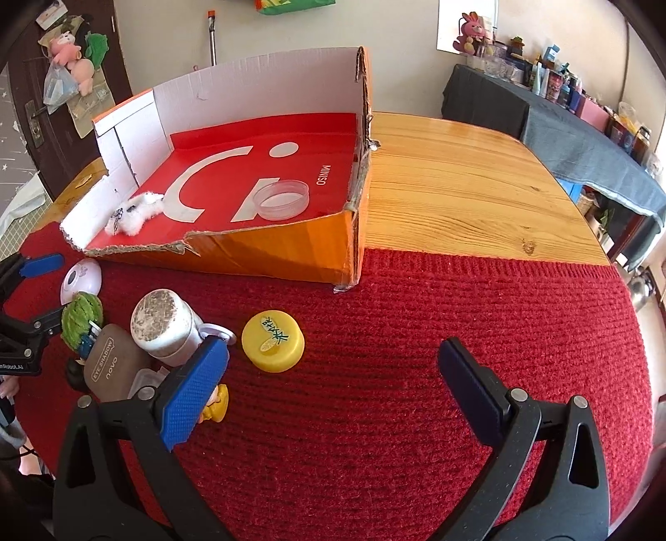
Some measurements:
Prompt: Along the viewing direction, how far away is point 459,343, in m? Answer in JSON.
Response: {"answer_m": 0.091}

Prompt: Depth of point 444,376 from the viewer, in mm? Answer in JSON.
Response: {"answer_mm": 93}

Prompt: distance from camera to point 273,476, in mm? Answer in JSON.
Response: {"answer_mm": 83}

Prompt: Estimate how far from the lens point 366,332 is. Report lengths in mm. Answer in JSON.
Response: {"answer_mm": 127}

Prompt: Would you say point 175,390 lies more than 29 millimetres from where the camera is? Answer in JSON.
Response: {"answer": true}

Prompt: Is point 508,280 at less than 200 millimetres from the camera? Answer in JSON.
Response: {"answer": true}

